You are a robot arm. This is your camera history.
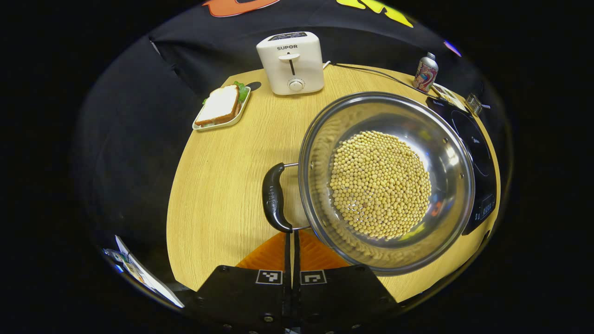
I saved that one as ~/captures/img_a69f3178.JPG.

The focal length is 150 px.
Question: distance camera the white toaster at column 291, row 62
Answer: The depth is 21.4 centimetres.

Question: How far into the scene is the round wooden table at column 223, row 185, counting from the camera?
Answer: 23.6 centimetres.

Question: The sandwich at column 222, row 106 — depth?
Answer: Maybe 27.6 centimetres.

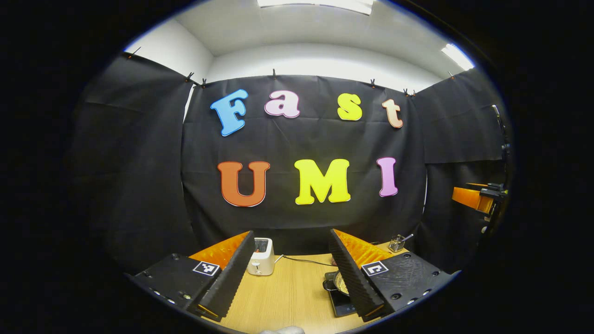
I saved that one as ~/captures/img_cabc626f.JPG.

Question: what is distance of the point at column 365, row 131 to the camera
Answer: I'd estimate 73.8 centimetres.

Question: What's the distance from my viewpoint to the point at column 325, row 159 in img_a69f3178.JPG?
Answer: Depth: 20.2 centimetres.

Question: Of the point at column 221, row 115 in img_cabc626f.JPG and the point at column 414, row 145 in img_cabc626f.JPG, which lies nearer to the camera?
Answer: The nearer one is the point at column 221, row 115 in img_cabc626f.JPG.

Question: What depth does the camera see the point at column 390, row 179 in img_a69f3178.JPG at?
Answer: The camera is 19.0 centimetres from the point at column 390, row 179 in img_a69f3178.JPG.

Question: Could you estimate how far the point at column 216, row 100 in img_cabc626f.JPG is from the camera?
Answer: Somewhere near 66.7 centimetres.

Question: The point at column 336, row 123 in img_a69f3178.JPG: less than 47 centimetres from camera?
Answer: Yep.

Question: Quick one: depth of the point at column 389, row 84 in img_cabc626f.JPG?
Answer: Close to 80.0 centimetres.

